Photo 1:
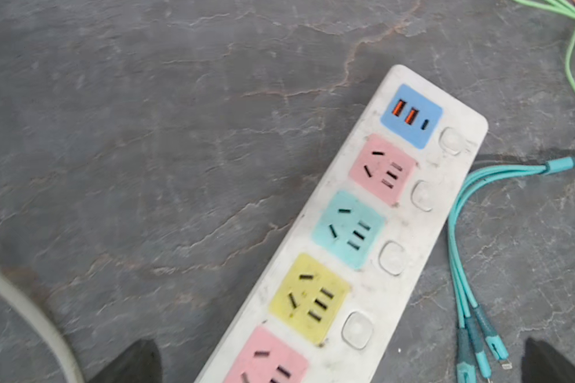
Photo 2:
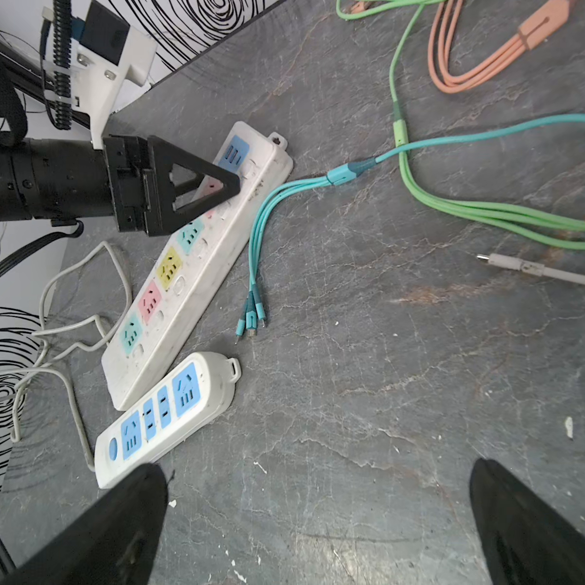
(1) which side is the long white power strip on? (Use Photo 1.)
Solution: right
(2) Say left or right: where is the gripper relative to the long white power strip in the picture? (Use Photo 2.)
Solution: right
